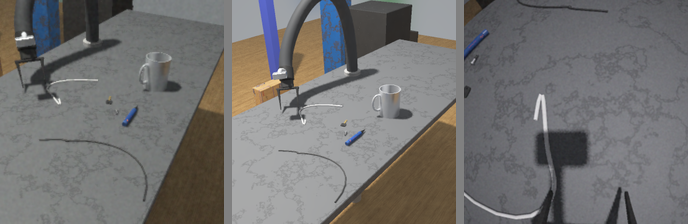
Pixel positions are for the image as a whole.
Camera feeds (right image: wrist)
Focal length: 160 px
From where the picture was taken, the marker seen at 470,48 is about 26 centimeters away.
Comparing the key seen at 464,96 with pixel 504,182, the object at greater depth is the key seen at 464,96.
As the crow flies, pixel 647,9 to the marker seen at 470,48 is 35 centimeters.
